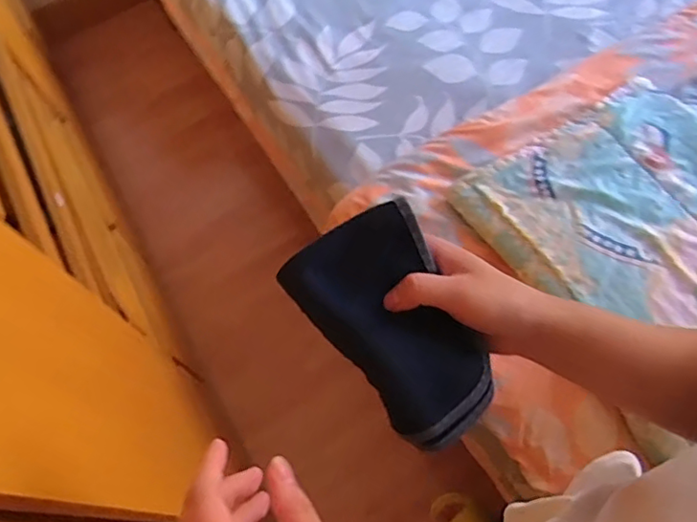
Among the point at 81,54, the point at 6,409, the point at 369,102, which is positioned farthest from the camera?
the point at 81,54

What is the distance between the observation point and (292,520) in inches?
10.68

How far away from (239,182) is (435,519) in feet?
3.728

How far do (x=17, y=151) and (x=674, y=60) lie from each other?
126.6 centimetres

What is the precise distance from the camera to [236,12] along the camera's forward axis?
142.0 centimetres

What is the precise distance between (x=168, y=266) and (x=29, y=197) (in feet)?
2.596

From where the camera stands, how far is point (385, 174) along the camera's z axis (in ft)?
3.686

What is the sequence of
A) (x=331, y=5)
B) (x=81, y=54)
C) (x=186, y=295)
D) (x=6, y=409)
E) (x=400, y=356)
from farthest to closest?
(x=81, y=54) > (x=186, y=295) > (x=331, y=5) > (x=6, y=409) > (x=400, y=356)

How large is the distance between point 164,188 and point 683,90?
1539mm

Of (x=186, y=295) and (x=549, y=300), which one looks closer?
(x=549, y=300)

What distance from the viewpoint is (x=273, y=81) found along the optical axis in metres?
1.339

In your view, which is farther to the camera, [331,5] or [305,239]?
[305,239]

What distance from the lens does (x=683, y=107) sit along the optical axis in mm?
1076

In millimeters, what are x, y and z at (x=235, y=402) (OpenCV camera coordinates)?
(-299, 373, 1520)

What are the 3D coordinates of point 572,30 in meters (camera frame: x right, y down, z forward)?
(0.515, -0.533, 1.328)

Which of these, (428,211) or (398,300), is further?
(428,211)

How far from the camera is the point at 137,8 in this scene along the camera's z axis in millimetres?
1991

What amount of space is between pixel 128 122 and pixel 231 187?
0.724 metres

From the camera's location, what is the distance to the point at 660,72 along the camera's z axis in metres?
1.153

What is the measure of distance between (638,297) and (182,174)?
1.534 meters

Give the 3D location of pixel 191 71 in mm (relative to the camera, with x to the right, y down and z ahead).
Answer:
(-602, -731, 2216)

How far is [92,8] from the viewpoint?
1959 mm

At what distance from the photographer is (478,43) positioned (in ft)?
4.378
